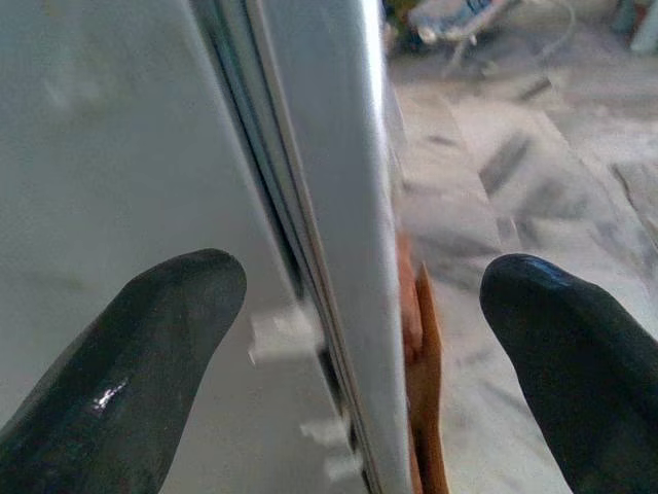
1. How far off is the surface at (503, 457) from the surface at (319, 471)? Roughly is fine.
542 mm.
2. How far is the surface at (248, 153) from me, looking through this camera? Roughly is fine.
125 mm.
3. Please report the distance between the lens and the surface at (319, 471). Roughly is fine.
351 mm.
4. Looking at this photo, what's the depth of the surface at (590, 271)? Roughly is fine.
980 mm.
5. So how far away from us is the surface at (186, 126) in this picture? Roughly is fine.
109 mm.
